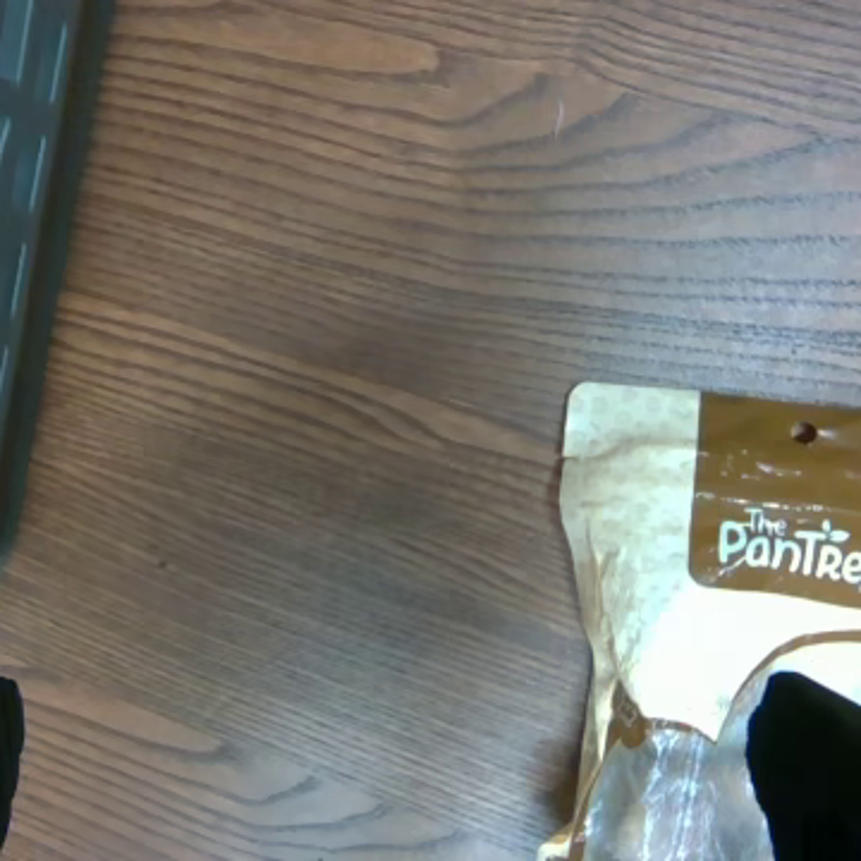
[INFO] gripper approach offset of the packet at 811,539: 14 centimeters
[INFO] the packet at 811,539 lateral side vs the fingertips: Right
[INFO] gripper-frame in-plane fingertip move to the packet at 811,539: 14 centimeters right, 7 centimeters down
